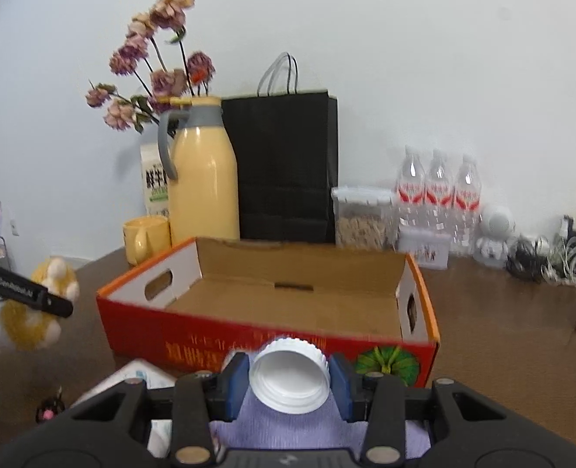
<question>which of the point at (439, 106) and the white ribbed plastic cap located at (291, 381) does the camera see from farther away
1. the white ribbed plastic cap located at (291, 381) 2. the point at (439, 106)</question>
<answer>2</answer>
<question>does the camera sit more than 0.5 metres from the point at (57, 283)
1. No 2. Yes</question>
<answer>1</answer>
